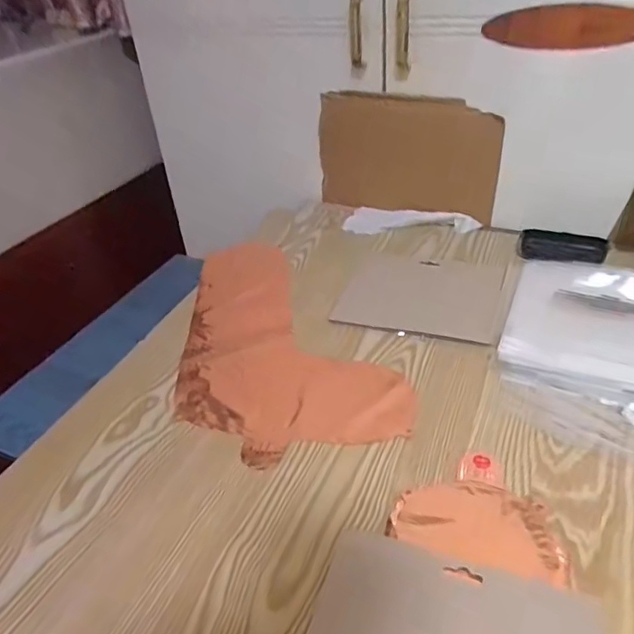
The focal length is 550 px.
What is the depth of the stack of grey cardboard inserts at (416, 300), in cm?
70.5
